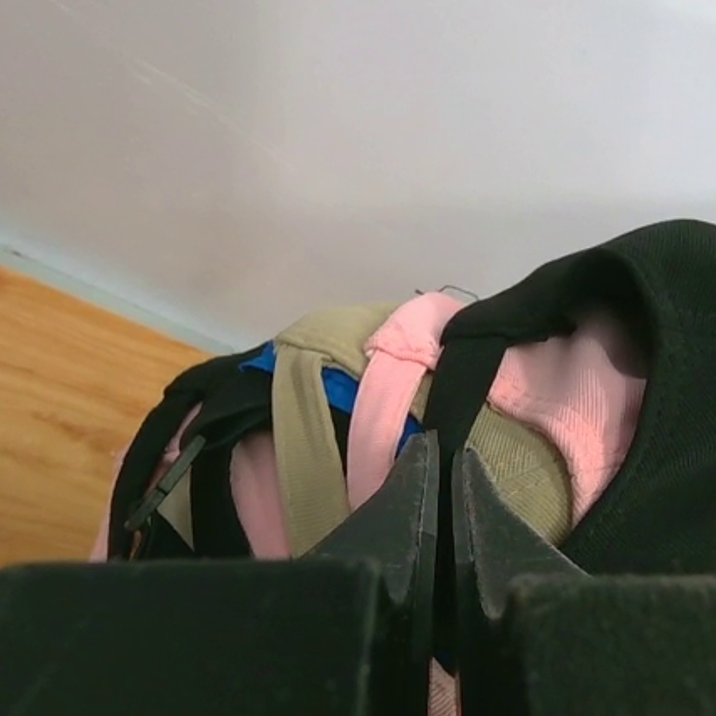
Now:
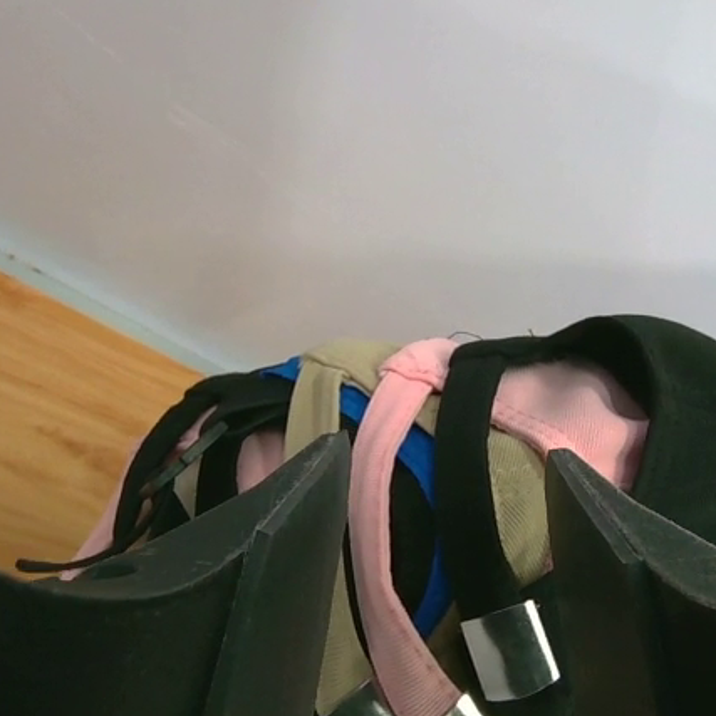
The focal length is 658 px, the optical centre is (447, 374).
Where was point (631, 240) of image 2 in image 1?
[627, 175]
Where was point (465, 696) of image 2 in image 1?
moved
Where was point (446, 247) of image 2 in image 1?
[437, 196]
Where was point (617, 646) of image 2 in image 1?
on the gripper
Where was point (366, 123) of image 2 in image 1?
[343, 68]
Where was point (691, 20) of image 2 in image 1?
out of view
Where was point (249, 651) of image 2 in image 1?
on the gripper
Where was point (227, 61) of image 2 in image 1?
[190, 10]
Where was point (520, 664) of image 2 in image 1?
moved
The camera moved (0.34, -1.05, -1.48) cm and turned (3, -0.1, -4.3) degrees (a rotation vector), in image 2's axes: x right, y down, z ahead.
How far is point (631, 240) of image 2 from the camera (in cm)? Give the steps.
Same point in image 1: (627, 175)
Lens distortion: small
Corrected for the turn = (627, 175) rotated by (-3, 0.1, 4.3) degrees = (639, 226)
Parallax in y = 226 - 240 = -14 px
Pixels from centre = 226 - 374 = -148 px
Depth = (focal length * move down - pixels from centre * move ahead) / parallax = (658 * (-1.05) - (-148) * (-1.48)) / (-14) = (-690.9 - 219.04) / (-14) = -909.94 / (-14) = 65.0 cm
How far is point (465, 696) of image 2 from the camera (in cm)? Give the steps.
Same point in image 1: it moved, so can't triangulate
Depth by eye: about 15.5 cm
